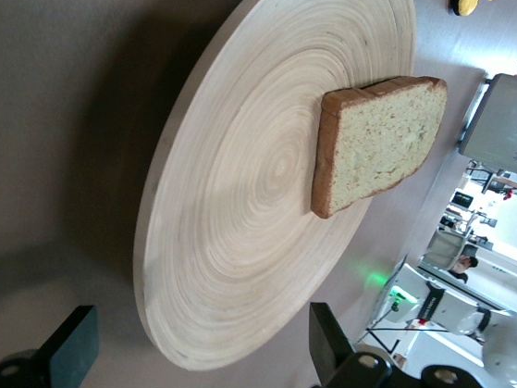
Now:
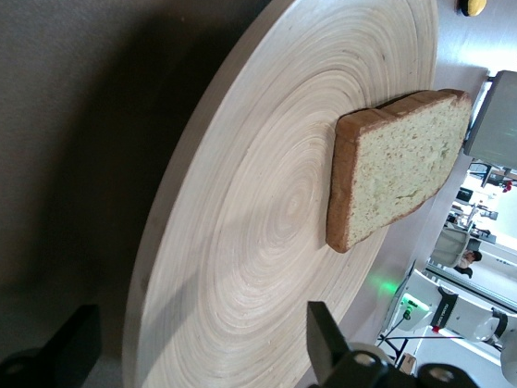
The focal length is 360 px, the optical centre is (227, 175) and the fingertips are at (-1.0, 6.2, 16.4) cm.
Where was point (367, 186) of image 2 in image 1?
[348, 158]
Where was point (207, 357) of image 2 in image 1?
[200, 288]
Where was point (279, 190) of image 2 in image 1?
[268, 151]
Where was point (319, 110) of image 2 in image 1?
[306, 84]
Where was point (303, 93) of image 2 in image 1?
[291, 65]
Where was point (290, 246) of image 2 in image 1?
[277, 206]
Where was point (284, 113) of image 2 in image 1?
[274, 81]
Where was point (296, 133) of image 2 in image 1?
[284, 101]
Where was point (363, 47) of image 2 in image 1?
[345, 31]
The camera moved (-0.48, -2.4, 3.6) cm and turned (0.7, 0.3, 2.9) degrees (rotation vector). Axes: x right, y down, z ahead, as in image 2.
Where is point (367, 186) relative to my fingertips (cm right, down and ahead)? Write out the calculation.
Same point in image 1: (348, 158)
Lens distortion: small
Corrected for the turn = (348, 158) rotated by (-0.7, -0.3, -2.9) degrees = (345, 156)
Parallax in y = 156 − 186 = -30 px
Pixels from centre = 156 − 175 = -19 px
Depth = (focal length × move down − pixels from centre × move ahead) / parallax = (360 × (-2.4) − (-19) × 3.6) / (-30) = (-864 − (-68.4)) / (-30) = -795.6 / (-30) = 26.5 cm
Right of the camera = (x − centre x) × depth / focal length = (367 − 227) × 26.5 / 360 = 10.3 cm
Down from the camera = (y − centre y) × depth / focal length = (186 − 175) × 26.5 / 360 = 0.8 cm
From the fingertips = (right, down, depth) − fingertips = (10.3, 0.8, 26.5) − (-1.0, 6.2, 16.4) = (11.3, -5.4, 10.1) cm
Would closing now pinch that exact spot? no
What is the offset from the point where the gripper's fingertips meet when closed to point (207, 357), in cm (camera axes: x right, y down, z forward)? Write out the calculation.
Same point in image 1: (200, 288)
Lens distortion: small
Corrected for the turn = (200, 288) rotated by (-0.7, -0.3, -2.9) degrees = (204, 294)
Parallax in y = 294 − 357 = -63 px
Pixels from centre = 294 − 175 = 119 px
Depth = (focal length × move down − pixels from centre × move ahead) / parallax = (360 × (-2.4) − 119 × 3.6) / (-63) = (-864 − 428.4) / (-63) = -1292.4 / (-63) = 20.5 cm
Right of the camera = (x − centre x) × depth / focal length = (207 − 227) × 20.5 / 360 = -1.1 cm
Down from the camera = (y − centre y) × depth / focal length = (357 − 175) × 20.5 / 360 = 10.4 cm
From the fingertips = (right, down, depth) − fingertips = (-1.1, 10.4, 20.5) − (-1.0, 6.2, 16.4) = (-0.1, 4.2, 4.1) cm
Would closing now pinch that exact spot? no
